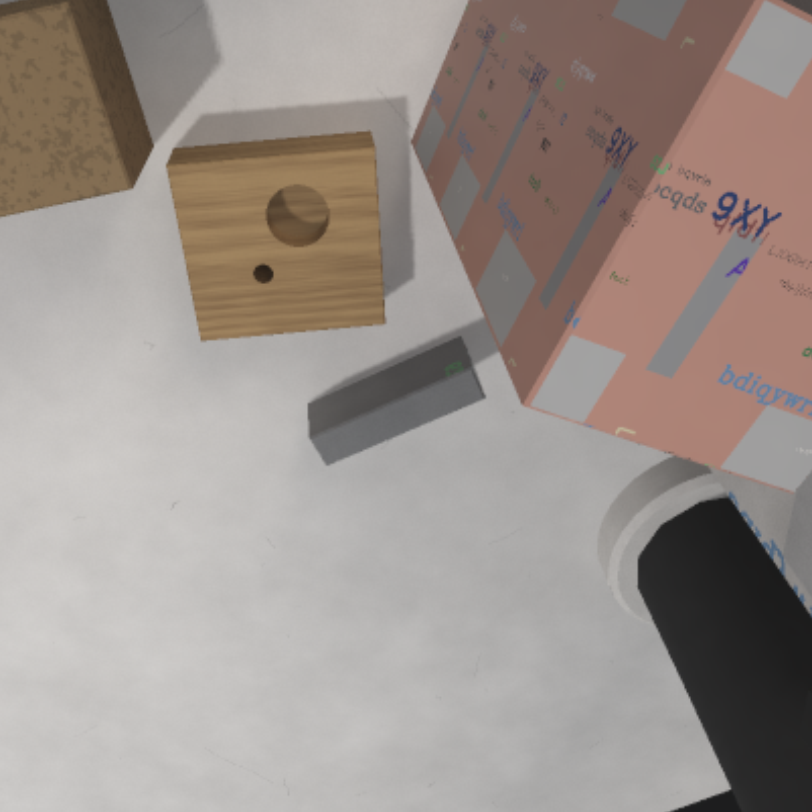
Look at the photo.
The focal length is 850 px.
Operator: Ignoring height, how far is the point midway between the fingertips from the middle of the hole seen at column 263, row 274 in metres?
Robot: 0.036
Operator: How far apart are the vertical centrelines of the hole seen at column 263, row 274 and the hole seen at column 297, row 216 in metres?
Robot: 0.022
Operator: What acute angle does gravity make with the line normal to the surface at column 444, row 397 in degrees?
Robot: 0
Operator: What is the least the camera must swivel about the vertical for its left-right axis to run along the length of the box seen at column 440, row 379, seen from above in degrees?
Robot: 24
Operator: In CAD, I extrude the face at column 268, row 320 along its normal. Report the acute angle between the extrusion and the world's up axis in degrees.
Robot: 0
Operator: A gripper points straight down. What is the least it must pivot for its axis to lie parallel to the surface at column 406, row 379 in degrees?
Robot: 0
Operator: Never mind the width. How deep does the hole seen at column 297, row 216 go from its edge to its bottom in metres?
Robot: 0.009
